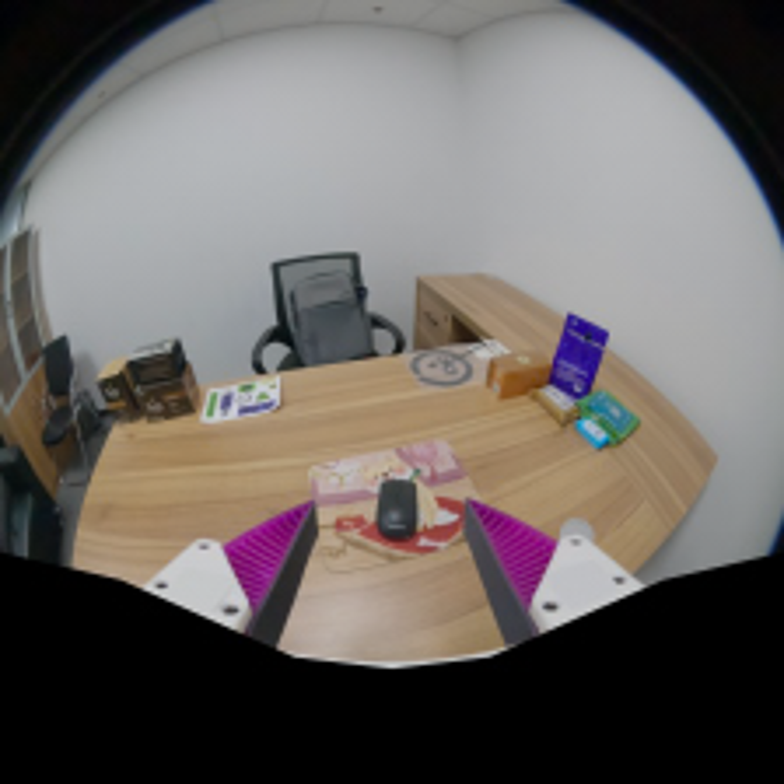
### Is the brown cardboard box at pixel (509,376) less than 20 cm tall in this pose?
Yep

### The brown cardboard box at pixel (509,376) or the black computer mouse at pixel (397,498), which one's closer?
The black computer mouse

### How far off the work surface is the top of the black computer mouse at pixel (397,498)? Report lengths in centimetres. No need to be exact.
3 cm

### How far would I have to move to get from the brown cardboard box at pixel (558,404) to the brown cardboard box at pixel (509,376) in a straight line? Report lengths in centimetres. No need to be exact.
13 cm

